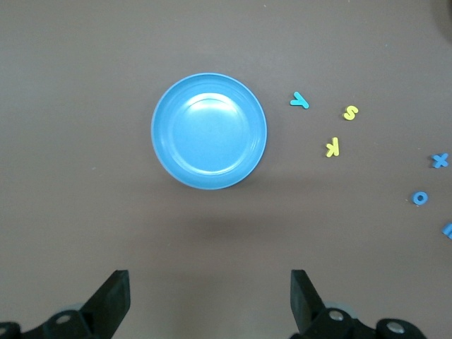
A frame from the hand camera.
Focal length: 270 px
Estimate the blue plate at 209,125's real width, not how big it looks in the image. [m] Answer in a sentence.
To fit around the blue plate at 209,125, the fingers should spread 0.197m.
